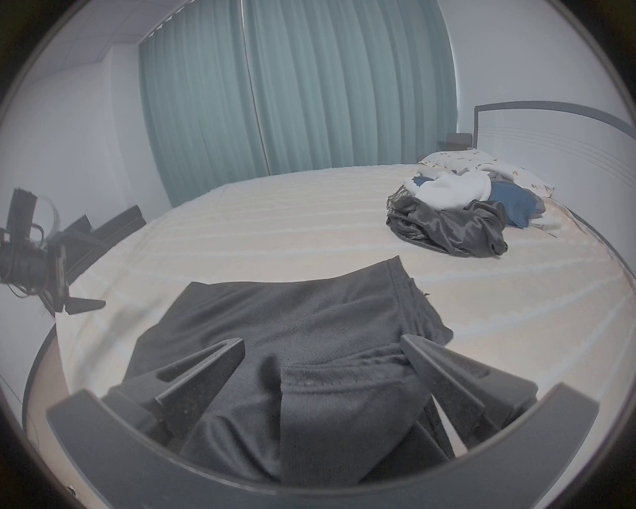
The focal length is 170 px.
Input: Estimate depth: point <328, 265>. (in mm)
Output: 239 mm, roughly.
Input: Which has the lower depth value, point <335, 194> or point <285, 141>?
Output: I'd say point <335, 194>.
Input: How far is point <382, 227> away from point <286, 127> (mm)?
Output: Roughly 1445 mm.
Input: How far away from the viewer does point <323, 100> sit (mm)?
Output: Close to 1080 mm.
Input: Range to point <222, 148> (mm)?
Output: About 1392 mm.
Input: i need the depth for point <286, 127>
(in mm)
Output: Close to 1246 mm.
